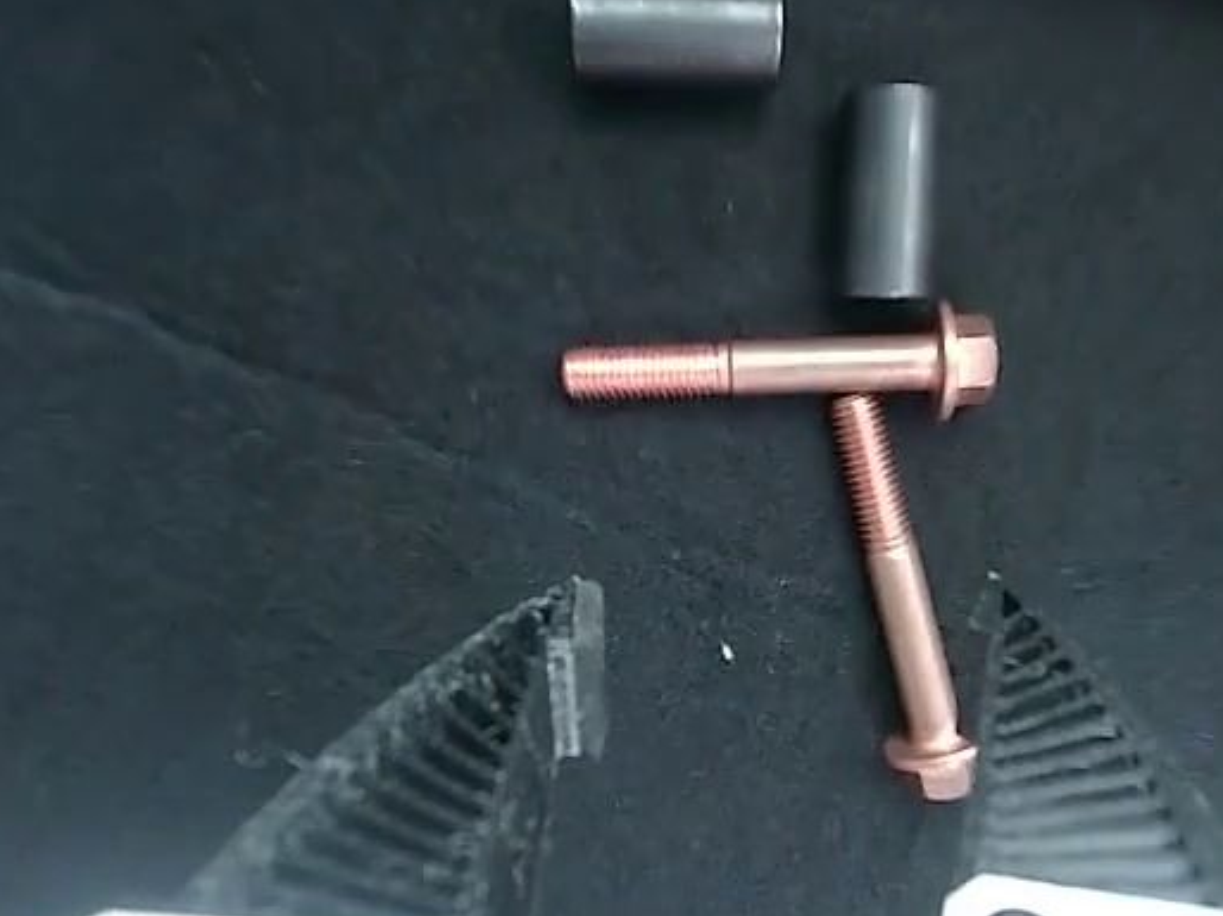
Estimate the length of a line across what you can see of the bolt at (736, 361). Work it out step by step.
True span ≈ 7.9 cm
Endpoints: (562, 361), (998, 361)
Span in the image = 998 - 562 = 436 px
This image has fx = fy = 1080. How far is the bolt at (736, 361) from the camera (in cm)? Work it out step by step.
Depth = focal length * true span / span in the image = 1080 * 7.9 / 436 = 19.6 cm
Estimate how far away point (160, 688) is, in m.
0.22
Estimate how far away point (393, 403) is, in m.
0.21
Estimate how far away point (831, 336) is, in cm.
20.2
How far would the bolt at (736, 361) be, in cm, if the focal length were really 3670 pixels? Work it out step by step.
Depth = focal length * true span / span in the image = 3670 * 7.9 / 436 = 66.5 cm
